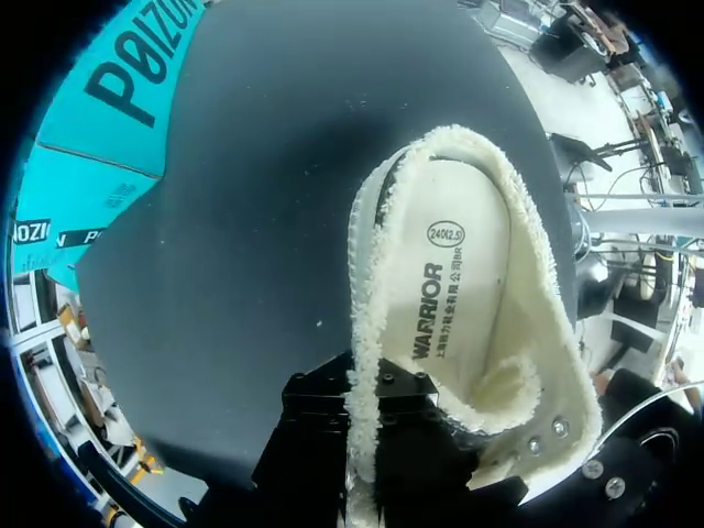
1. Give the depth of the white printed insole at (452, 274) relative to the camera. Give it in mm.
122 millimetres.
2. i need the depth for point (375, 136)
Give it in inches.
6.0 inches.
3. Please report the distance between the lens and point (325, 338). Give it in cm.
16.6 centimetres.
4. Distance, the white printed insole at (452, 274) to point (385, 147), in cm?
10.4 centimetres.
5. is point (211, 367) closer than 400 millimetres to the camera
Yes.
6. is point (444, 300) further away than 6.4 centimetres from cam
Yes.
